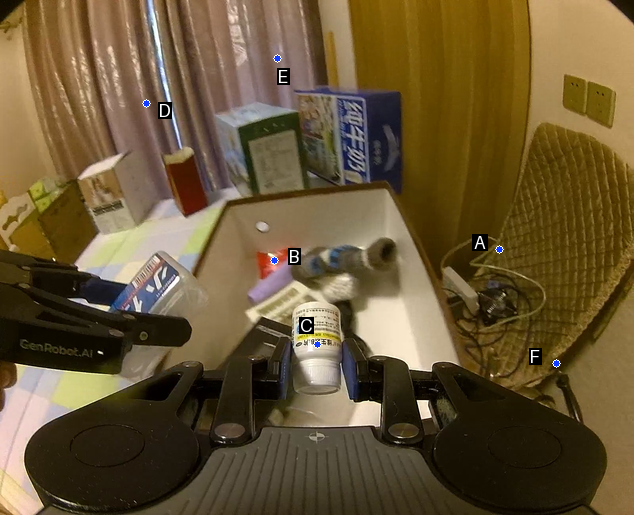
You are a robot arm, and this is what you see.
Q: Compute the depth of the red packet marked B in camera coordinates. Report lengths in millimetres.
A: 448 mm
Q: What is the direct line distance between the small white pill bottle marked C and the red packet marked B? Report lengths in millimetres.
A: 333 mm
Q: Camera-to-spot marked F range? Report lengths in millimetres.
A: 497 mm
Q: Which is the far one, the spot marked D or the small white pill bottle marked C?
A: the spot marked D
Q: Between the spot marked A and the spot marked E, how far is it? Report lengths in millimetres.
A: 1269 mm
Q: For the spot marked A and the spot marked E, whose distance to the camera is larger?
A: the spot marked E
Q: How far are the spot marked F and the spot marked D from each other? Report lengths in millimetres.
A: 1936 mm
